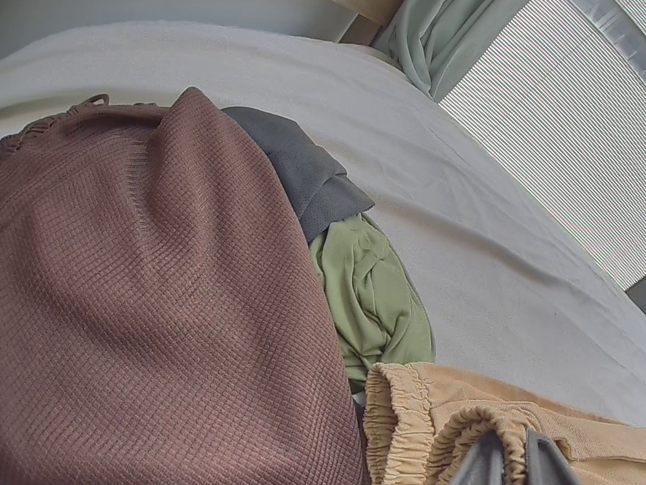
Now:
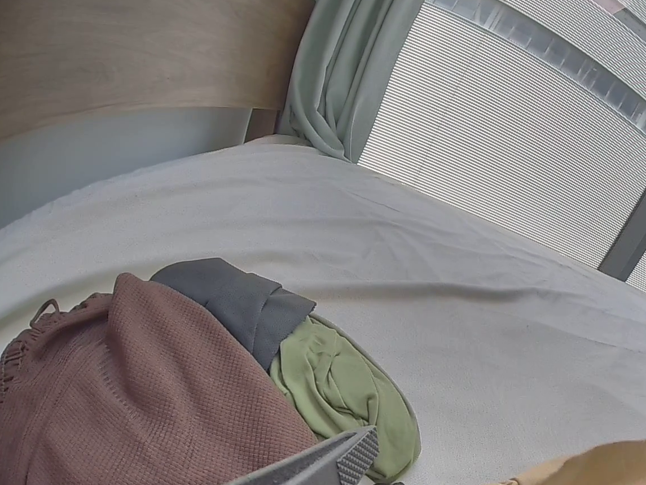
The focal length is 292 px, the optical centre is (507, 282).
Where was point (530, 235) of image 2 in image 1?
[574, 235]
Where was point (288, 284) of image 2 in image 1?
[351, 176]
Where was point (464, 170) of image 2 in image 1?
[537, 149]
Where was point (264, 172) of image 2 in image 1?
[353, 74]
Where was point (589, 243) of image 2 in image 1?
[623, 267]
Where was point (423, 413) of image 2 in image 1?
[441, 354]
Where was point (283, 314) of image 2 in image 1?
[342, 198]
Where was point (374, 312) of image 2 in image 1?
[421, 239]
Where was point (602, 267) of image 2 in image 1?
[629, 293]
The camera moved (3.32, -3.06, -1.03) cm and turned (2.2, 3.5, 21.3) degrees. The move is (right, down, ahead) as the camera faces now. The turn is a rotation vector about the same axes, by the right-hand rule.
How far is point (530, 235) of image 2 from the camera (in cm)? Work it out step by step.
Same point in image 1: (574, 235)
Lens distortion: small
Corrected for the turn = (574, 235) rotated by (-2.2, -3.5, -21.3) degrees = (536, 229)
Parallax in x = 536 − 530 = 6 px, too small to triangulate
Estimated depth ≈ 134.9 cm
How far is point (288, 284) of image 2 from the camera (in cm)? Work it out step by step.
Same point in image 1: (351, 176)
Lens distortion: too large to triangulate
Estimated depth ≈ 28.0 cm
